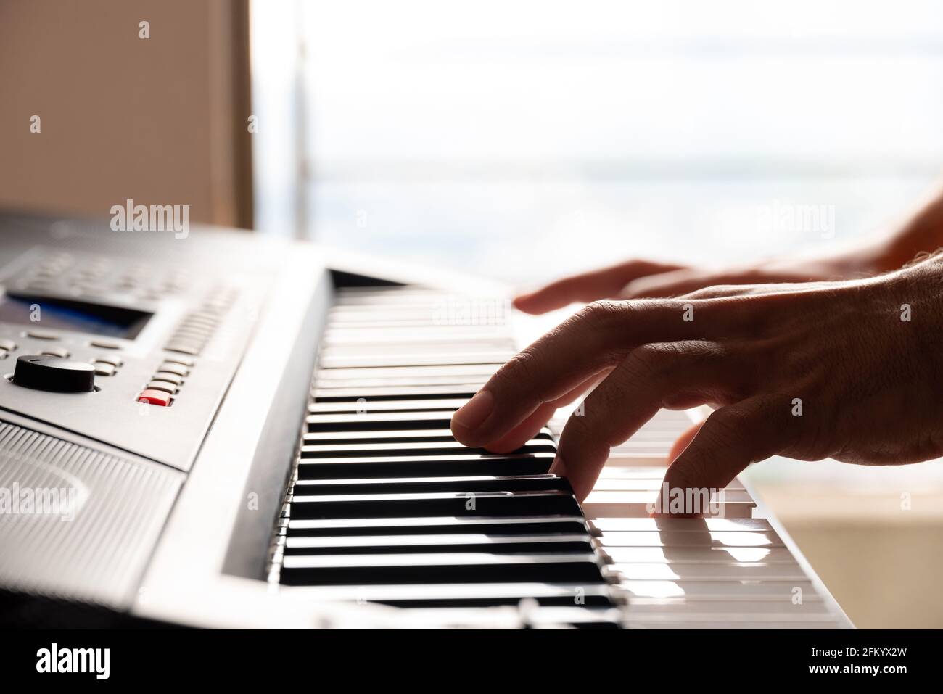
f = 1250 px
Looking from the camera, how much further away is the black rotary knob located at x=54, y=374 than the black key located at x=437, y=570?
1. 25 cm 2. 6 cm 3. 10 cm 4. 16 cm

2.

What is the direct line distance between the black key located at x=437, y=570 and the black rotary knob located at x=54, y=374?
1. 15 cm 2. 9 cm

1.

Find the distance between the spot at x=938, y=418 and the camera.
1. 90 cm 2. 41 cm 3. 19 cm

2.

